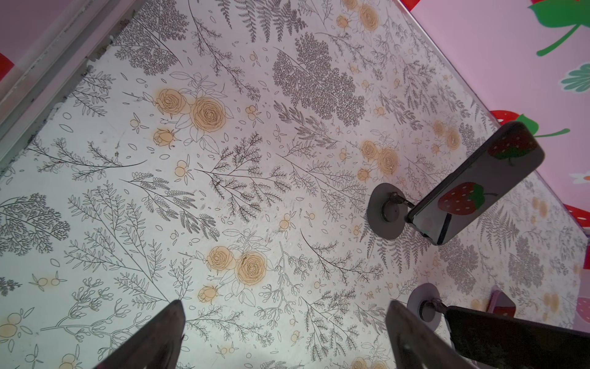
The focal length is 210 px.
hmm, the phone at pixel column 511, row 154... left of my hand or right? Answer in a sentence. With the gripper as reference, the phone at pixel column 511, row 154 sits to the right.
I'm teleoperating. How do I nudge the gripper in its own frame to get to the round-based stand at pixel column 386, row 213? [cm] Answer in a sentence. In the end effector's frame, the offset from the fingertips to the round-based stand at pixel column 386, row 213 is 15 centimetres to the right, 8 centimetres down and 21 centimetres forward.
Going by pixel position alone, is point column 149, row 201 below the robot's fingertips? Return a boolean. False.
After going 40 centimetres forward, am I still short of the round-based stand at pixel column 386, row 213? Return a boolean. false
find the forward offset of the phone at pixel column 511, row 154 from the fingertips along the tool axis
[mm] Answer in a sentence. In the pointing direction, the distance still to close between the jaws and the phone at pixel column 511, row 154 is 156 millimetres.
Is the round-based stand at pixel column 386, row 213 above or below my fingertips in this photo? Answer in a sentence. In the photo, the round-based stand at pixel column 386, row 213 is above the fingertips.
